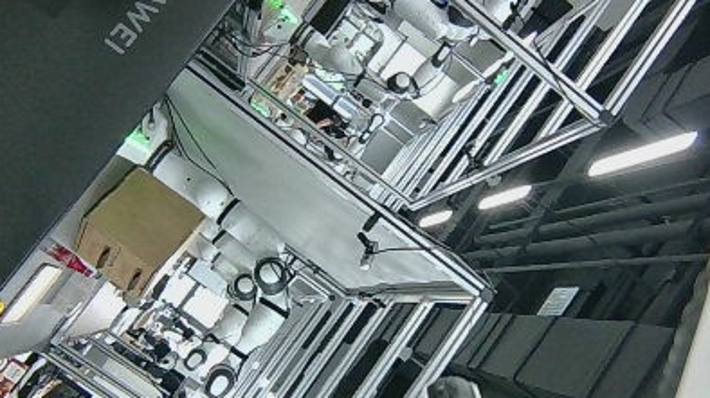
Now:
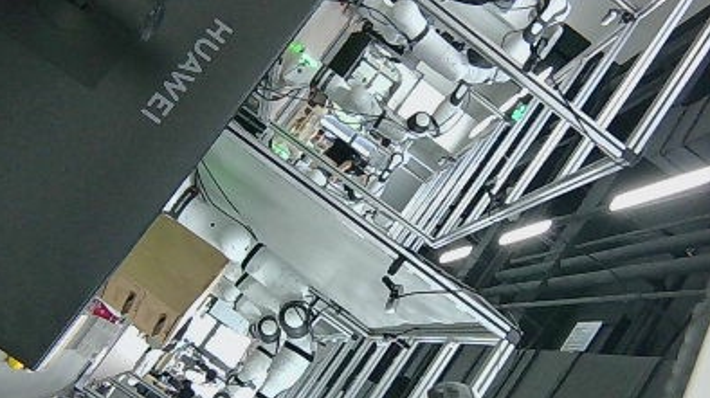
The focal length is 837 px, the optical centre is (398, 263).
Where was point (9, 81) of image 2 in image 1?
out of view
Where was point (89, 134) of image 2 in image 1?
[51, 62]
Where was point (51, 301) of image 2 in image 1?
[12, 230]
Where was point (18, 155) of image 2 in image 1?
out of view
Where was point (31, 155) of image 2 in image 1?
out of view
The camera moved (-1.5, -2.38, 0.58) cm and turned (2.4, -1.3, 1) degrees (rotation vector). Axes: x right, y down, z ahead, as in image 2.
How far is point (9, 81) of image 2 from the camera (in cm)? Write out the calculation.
Match in image 1: out of view, so can't triangulate
Depth ≈ 67.8 cm
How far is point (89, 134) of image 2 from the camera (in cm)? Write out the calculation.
Match in image 1: (51, 62)
Lens distortion: small
With the camera's turn undone = (51, 62) rotated by (-2.4, 1.3, -1) degrees = (73, 106)
Shift in y = 106 - 134 = -28 px
Pixels from centre = 106 - 263 = -157 px
Depth = (focal length × move down - pixels from centre × move ahead) / shift = (837 × (-2.38) - (-157) × 0.58) / (-28) = (-1992.06 - (-91.06)) / (-28) = -1901 / (-28) = 67.9 cm
